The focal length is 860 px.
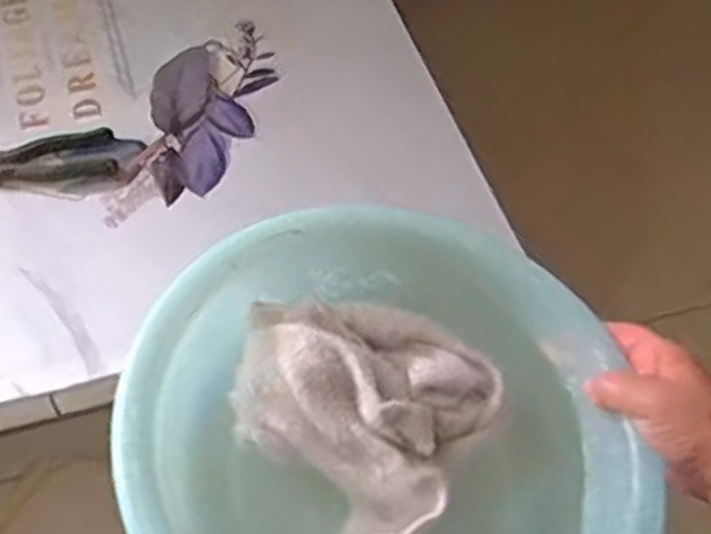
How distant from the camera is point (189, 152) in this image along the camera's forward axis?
0.984 meters

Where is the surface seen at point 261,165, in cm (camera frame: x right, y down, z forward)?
(-11.1, -11.9, 99.5)

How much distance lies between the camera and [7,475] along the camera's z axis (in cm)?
134.3

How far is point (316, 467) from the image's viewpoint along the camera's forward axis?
55.1 cm

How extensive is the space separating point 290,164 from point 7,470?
2.405 feet

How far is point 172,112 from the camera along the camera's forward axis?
101.1 centimetres

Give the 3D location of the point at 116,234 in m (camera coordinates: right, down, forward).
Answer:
(-0.261, -0.035, 0.916)

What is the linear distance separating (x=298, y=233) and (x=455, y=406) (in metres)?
0.155

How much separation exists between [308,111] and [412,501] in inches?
23.48

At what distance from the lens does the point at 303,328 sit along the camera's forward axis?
57.2 centimetres

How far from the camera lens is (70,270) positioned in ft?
2.911

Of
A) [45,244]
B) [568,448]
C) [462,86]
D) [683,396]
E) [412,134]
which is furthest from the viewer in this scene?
[462,86]

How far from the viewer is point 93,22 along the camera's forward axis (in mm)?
1081

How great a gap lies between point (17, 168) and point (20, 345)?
0.698ft

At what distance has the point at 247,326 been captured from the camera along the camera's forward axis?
0.587m

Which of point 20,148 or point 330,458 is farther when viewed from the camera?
point 20,148

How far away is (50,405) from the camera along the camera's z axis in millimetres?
842

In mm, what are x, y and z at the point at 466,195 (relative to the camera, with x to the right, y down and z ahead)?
(124, -83, 1008)

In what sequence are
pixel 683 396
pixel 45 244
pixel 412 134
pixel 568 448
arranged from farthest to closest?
1. pixel 412 134
2. pixel 45 244
3. pixel 568 448
4. pixel 683 396

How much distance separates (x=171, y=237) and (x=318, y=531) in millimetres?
458

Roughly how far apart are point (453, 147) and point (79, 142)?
0.439 metres

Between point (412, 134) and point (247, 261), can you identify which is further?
point (412, 134)

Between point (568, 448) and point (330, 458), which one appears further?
point (568, 448)
